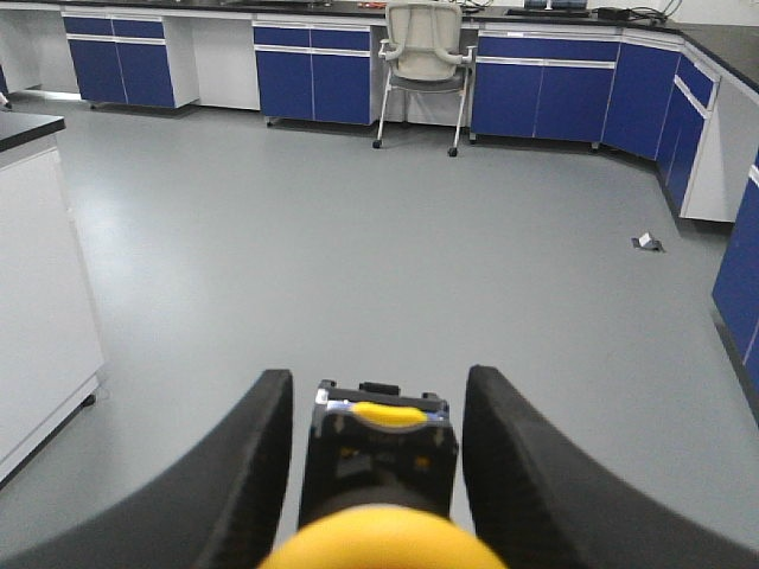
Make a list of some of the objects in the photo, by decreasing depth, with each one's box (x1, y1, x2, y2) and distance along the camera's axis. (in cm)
blue cabinet: [64, 14, 178, 108], 416.5 cm
blue cabinet: [254, 24, 374, 124], 387.4 cm
blue cabinet: [471, 32, 619, 142], 353.2 cm
beige office chair: [372, 0, 474, 156], 341.8 cm
blue cabinet: [602, 38, 680, 160], 321.5 cm
blue cabinet: [656, 56, 717, 212], 269.2 cm
small metal floor socket: [631, 232, 664, 252], 252.9 cm
blue cabinet: [713, 165, 759, 389], 180.4 cm
white cabinet: [0, 136, 103, 480], 144.7 cm

